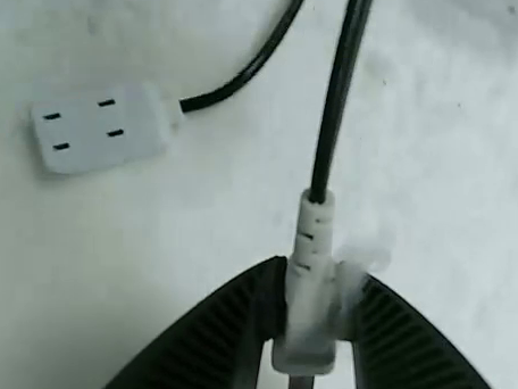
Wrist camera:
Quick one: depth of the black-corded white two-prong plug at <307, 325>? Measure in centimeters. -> 12.7 centimeters
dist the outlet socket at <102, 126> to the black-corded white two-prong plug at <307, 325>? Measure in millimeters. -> 138 millimeters
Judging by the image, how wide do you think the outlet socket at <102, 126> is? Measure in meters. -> 0.032 meters
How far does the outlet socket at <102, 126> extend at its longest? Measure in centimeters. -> 5.9 centimeters
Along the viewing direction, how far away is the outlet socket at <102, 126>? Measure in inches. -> 8.3 inches
